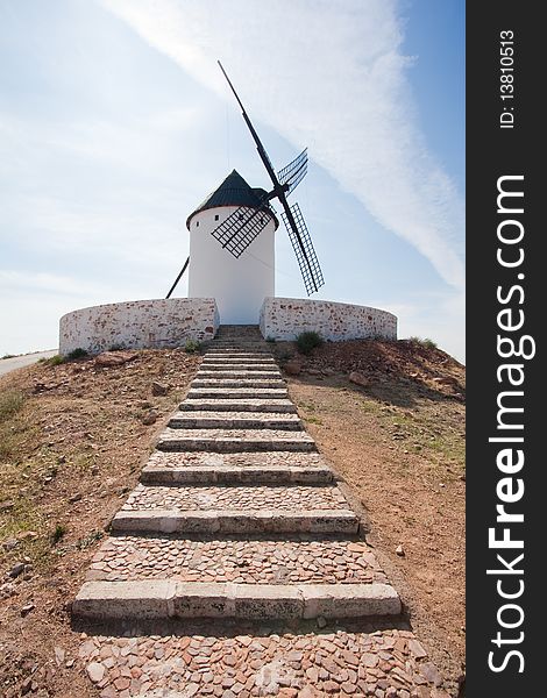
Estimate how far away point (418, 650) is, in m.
2.533
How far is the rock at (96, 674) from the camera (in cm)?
232.6
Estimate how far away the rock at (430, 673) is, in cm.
236.7
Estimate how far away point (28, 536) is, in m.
3.668
